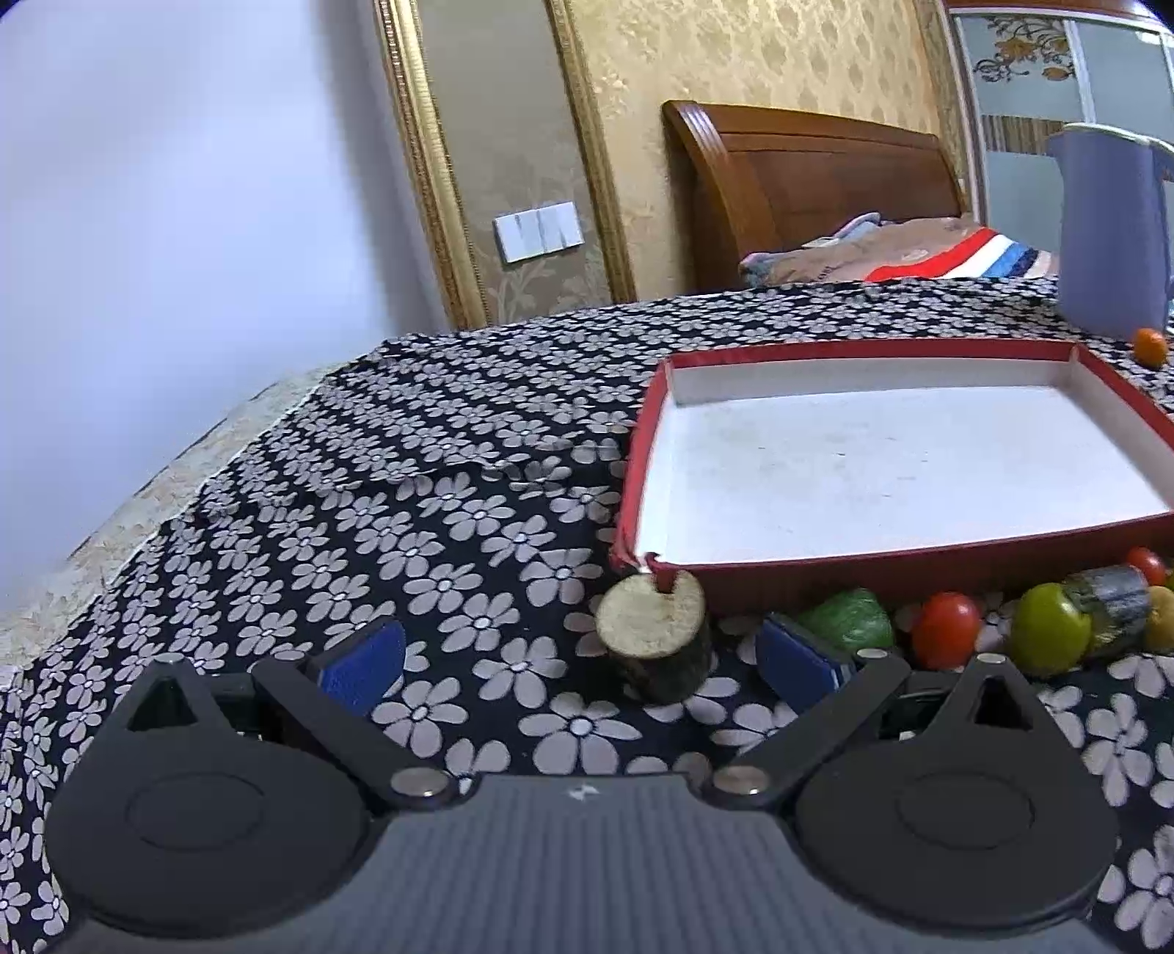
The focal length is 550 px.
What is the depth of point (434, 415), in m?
0.454
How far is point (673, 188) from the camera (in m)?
1.144
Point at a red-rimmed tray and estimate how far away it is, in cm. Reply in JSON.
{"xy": [792, 475], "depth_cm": 26.8}
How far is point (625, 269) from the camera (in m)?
1.089
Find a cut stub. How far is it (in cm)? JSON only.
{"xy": [654, 634], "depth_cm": 16.3}
